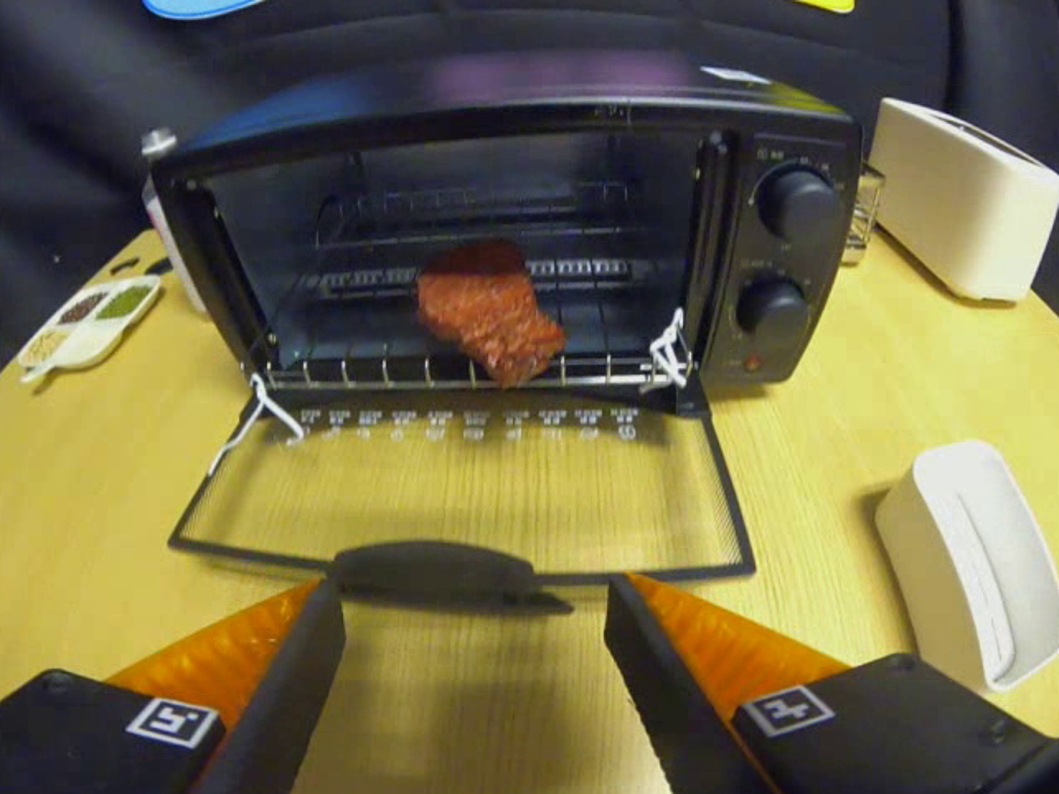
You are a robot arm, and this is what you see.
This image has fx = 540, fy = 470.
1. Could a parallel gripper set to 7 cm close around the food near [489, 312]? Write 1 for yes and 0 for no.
1
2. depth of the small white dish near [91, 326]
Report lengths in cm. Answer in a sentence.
The z-distance from the camera to the small white dish near [91, 326] is 44.5 cm.
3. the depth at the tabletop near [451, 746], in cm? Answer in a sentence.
The camera sees the tabletop near [451, 746] at a depth of 16.7 cm.
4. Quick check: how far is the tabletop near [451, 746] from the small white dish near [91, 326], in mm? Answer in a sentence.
Measured point to point, the tabletop near [451, 746] and the small white dish near [91, 326] are 514 mm apart.
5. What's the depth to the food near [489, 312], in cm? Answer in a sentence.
The estimated depth of the food near [489, 312] from the camera is 25.6 cm.
